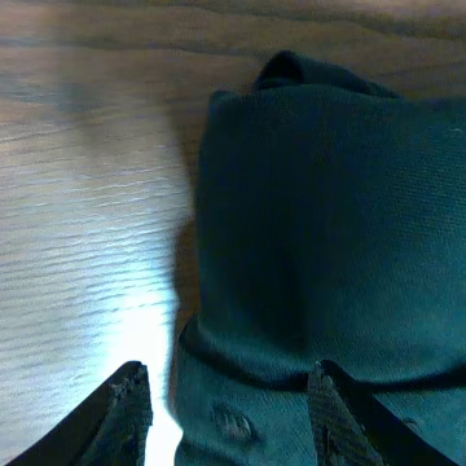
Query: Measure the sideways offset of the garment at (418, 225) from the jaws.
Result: Right 0.057 metres.
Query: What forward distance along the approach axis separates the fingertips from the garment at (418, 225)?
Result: 0.043 metres.
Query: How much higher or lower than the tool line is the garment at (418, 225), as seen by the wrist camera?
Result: Up 0.019 metres.
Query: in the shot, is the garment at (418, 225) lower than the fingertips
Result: No.
